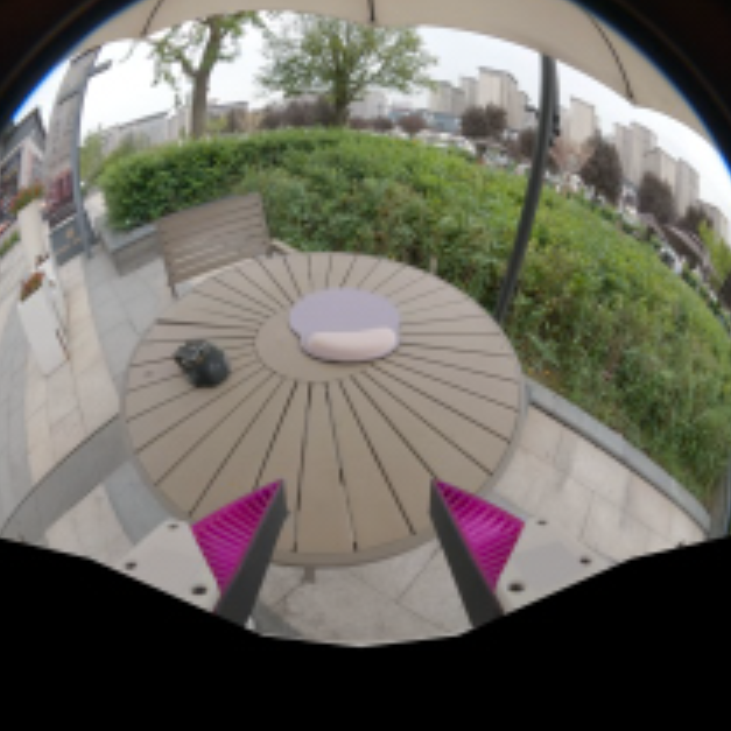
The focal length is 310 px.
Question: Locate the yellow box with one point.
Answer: yellow box not visible

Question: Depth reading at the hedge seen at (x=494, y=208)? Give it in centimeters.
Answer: 174.2

